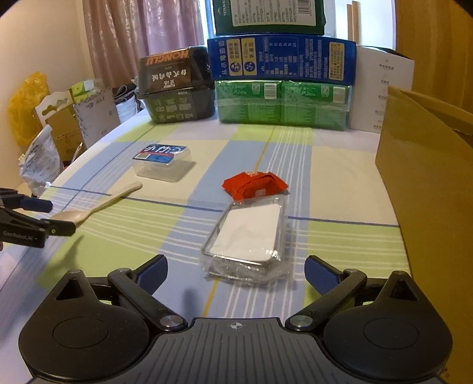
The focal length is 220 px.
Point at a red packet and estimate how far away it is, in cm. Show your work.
Position in the image: (245, 184)
Opposite edges: (224, 189), (281, 179)
Apparent size = √((281 - 224)² + (189 - 179)²) = 58 px
Real size ≈ 6.9 cm
Depth = focal length · real size / apparent size = 220 · 6.9 / 58 = 26.2 cm
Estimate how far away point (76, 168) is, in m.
0.374
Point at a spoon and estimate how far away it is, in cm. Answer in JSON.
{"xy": [76, 216], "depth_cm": 25.3}
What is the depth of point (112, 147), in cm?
42.1
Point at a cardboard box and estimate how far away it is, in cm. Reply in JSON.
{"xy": [233, 16], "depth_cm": 29.0}
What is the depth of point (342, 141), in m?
0.350
